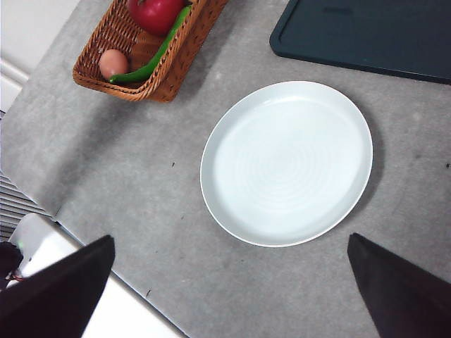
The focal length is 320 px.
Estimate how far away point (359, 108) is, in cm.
33.1
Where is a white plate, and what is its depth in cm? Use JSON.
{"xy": [287, 161], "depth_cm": 34.2}
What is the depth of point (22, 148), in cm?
60.5
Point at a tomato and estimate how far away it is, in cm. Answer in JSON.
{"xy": [154, 13], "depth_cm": 46.8}
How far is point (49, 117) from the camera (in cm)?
60.1
